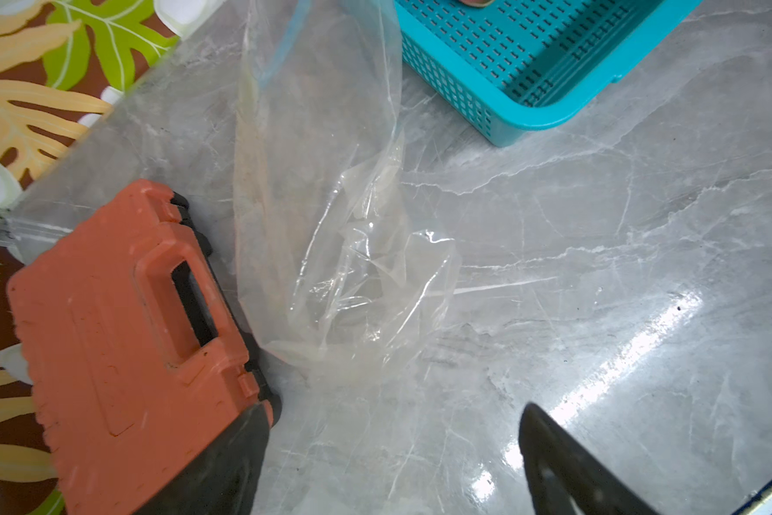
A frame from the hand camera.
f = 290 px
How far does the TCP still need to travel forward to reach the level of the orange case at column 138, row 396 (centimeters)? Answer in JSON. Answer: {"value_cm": 11.5}
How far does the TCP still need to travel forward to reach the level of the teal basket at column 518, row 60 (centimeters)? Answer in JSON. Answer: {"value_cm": 28.7}
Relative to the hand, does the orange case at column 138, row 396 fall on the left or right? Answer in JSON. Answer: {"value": "left"}
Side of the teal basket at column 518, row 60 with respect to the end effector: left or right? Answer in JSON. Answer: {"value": "right"}
